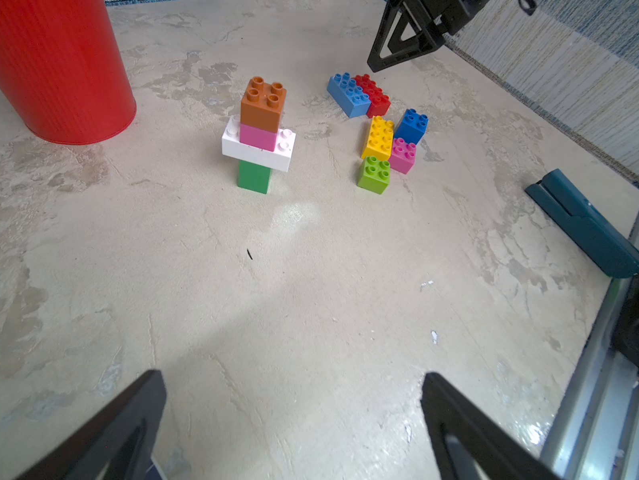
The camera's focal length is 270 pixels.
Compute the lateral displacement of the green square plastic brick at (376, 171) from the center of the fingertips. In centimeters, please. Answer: From here, 9.3cm to the right.
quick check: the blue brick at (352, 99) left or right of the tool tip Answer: Right.
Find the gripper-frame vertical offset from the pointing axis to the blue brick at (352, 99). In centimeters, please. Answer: Move 7.5cm up.
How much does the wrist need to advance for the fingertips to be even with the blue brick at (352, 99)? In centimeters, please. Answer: Still 35.3cm.
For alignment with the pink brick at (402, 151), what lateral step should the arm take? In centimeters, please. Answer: Just about 13.4cm to the right.
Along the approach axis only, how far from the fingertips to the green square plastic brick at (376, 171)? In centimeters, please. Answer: Looks like 25.2cm.
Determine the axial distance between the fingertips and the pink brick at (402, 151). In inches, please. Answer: 11.3in more.
